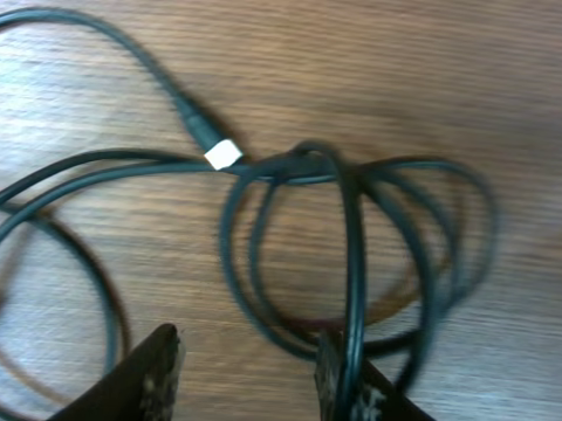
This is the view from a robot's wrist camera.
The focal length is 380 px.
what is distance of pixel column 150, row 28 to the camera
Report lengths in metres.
0.125 metres, roughly.
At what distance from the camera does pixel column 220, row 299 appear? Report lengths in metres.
Estimated at 0.147 metres.
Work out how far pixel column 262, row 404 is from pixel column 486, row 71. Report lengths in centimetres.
Around 15.5 centimetres, point to point.
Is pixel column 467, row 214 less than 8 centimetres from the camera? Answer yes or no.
No.
